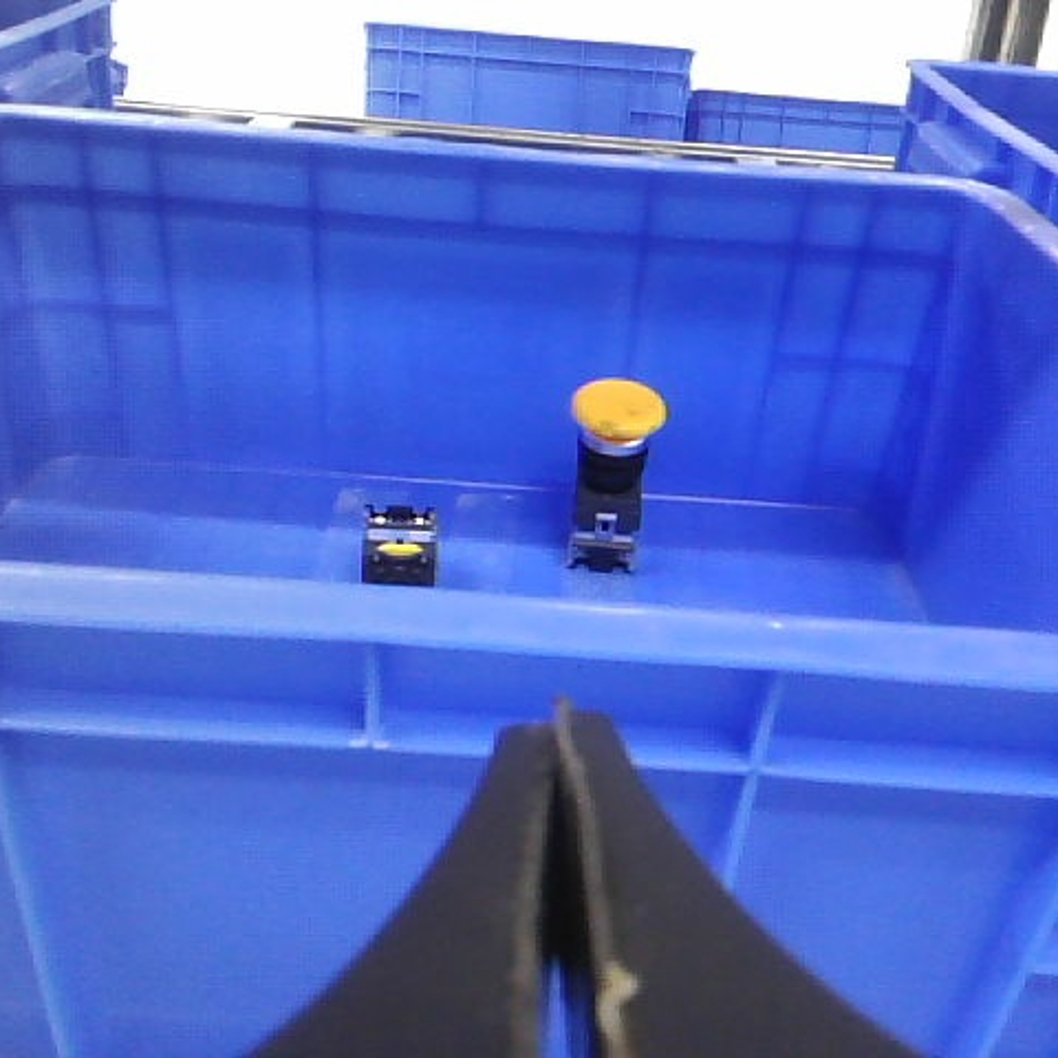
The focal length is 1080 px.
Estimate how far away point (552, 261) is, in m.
0.45
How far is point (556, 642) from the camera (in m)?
0.17
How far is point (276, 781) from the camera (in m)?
0.20
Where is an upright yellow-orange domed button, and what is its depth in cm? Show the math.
Pixel: (618, 411)
Edge pixels: (571, 411), (666, 411)
Apparent size = 666 - 571 = 95 px
Real size: about 3.7 cm
Depth = focal length * real size / apparent size = 1080 * 3.7 / 95 = 42.1 cm
